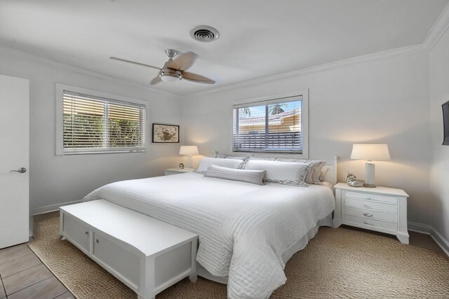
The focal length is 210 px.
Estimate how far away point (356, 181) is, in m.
2.935
